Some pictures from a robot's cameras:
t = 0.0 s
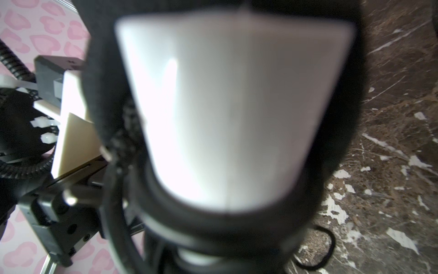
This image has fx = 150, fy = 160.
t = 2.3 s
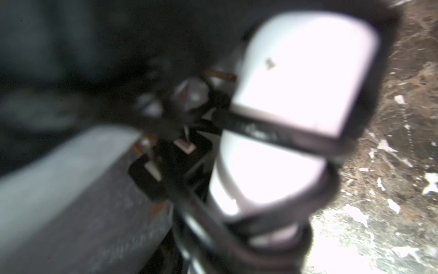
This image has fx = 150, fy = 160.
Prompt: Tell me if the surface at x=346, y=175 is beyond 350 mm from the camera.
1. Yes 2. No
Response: 2.

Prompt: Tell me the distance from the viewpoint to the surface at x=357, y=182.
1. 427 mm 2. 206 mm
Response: 2.

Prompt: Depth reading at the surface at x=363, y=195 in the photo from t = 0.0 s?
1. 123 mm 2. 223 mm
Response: 2.

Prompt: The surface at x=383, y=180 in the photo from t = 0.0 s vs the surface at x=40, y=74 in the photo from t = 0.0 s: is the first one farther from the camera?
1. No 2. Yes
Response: 2.

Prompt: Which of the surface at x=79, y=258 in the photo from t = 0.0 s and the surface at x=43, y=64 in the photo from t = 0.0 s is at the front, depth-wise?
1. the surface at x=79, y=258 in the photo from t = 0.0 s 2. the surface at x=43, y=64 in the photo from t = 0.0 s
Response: 2.

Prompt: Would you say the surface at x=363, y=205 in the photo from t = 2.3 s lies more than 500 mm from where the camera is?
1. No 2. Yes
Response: 1.

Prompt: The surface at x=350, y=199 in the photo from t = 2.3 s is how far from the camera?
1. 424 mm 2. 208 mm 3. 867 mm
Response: 2.

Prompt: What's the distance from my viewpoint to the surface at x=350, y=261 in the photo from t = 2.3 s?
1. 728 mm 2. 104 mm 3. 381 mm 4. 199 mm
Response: 4.

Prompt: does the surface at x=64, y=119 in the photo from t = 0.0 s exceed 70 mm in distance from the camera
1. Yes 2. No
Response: 1.

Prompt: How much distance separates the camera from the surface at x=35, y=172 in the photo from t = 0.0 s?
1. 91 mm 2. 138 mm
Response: 2.

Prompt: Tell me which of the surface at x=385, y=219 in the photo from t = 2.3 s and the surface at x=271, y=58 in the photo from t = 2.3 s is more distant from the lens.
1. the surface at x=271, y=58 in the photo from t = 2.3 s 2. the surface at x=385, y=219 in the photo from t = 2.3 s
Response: 2.

